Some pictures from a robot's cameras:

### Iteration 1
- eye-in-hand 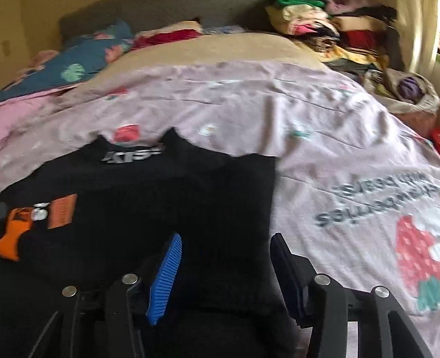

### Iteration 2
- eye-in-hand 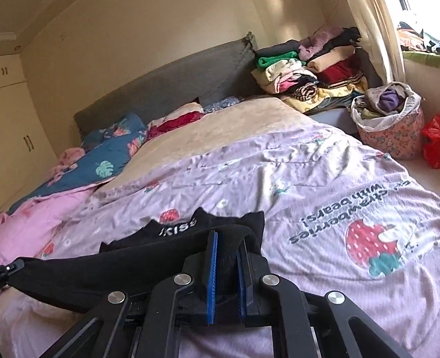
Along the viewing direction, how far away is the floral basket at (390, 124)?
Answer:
95.4 cm.
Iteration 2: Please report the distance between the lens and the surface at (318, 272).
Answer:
25.0 cm.
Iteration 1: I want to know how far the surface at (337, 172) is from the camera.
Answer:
23.1 cm.
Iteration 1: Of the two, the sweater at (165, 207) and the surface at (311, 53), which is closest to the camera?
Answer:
The sweater at (165, 207).
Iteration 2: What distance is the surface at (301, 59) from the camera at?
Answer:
140.5 cm.
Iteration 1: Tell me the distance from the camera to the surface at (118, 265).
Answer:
16.6 cm.
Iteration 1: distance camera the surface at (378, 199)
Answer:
19.6 cm.
